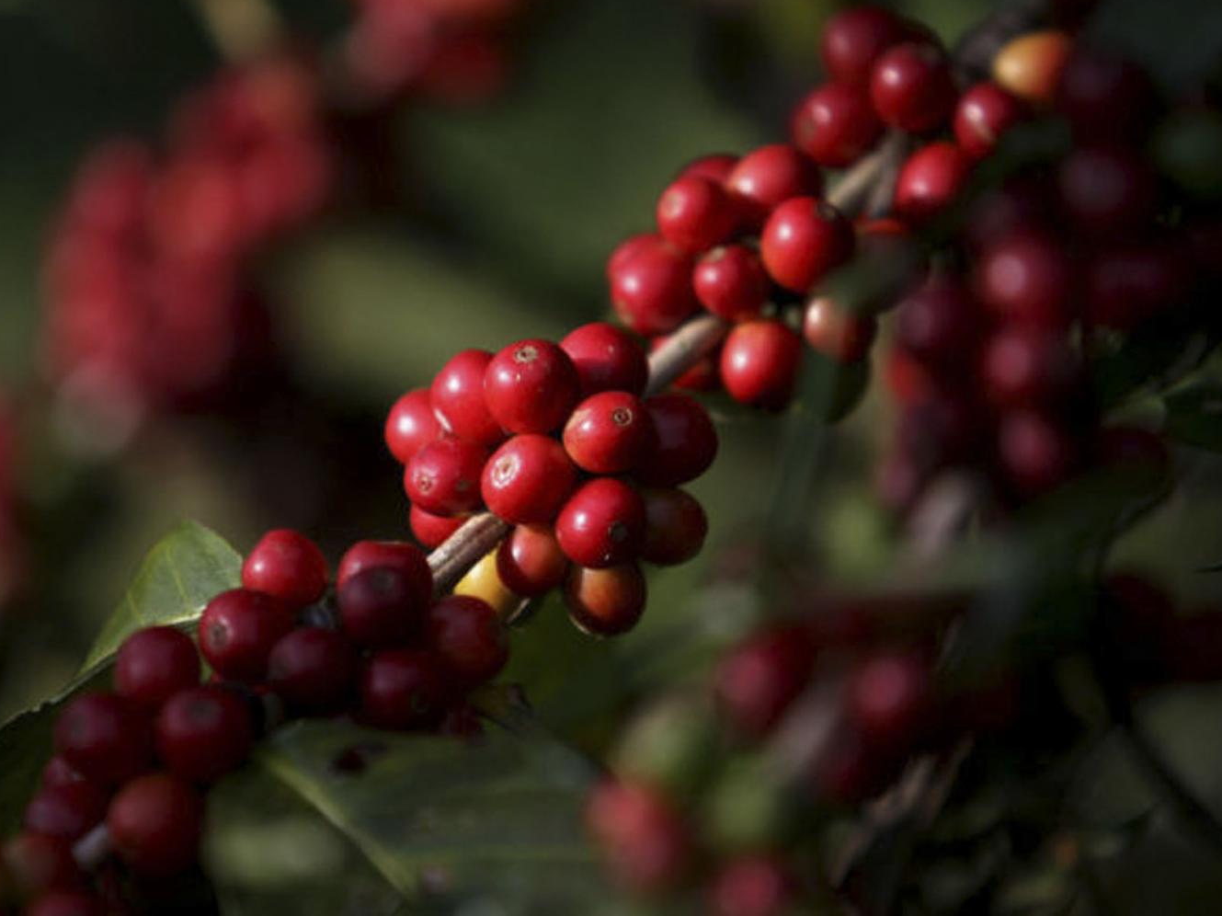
| depth of the red coffee cherry at column 764, row 680 (cm) | 29 |
| depth at the green leaf at column 421, row 815 (cm) | 30 |
| Euclidean distance the red coffee cherry at column 764, row 680 to the green leaf at column 421, row 815 (cm) | 5 |
| d(the spot at pixel column 957, row 767, the spot at pixel column 913, row 687) (cm) | 3 |
| the spot at pixel column 913, row 687 depth from viewpoint (cm) | 30 |
